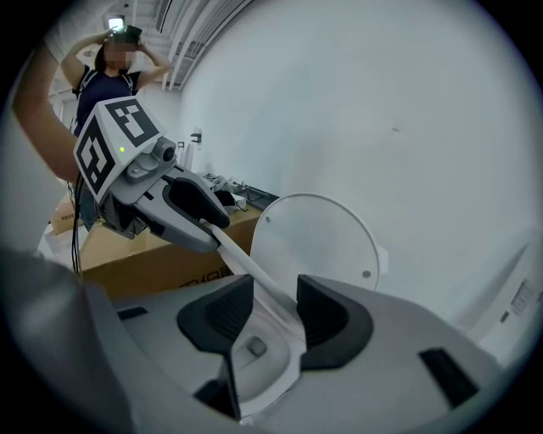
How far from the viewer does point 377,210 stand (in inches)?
13.70

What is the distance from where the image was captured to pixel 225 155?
36.68 inches

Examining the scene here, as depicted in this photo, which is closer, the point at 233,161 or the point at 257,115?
the point at 257,115

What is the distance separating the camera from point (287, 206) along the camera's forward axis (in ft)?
1.014

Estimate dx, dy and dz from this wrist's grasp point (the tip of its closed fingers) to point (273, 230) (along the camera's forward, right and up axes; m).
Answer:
(0.241, 0.005, 0.004)

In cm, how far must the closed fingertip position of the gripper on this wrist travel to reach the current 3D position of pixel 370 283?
22.9

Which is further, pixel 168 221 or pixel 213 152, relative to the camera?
pixel 213 152

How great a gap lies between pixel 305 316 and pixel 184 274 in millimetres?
451

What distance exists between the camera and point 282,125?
0.525m

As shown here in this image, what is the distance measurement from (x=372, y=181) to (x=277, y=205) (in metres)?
0.316

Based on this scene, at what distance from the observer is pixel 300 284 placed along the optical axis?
0.099 metres

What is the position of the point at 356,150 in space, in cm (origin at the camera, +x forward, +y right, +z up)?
(35.3, 27.0, 20.6)

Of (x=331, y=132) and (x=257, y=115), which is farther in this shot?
(x=257, y=115)

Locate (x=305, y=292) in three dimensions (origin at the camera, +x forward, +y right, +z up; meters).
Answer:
(0.093, 0.026, -0.065)

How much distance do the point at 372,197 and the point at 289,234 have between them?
0.977 feet

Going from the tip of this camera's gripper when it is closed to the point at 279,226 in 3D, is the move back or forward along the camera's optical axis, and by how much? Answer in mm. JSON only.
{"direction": "forward", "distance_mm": 225}

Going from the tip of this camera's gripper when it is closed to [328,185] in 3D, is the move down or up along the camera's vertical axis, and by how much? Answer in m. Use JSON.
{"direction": "up", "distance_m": 0.156}

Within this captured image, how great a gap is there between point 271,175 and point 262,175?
6.5 centimetres

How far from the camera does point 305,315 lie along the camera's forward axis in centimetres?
9.1

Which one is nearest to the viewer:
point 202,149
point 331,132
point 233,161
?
point 331,132

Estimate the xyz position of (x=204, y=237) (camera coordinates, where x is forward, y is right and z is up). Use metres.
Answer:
(0.110, -0.065, -0.023)

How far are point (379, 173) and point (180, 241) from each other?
491 millimetres

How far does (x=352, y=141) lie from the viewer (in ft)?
1.165

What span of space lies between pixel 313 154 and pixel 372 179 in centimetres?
23.2

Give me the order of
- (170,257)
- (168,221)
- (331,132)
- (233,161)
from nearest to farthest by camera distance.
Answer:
(168,221), (170,257), (331,132), (233,161)

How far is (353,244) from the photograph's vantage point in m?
0.216

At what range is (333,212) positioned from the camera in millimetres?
236
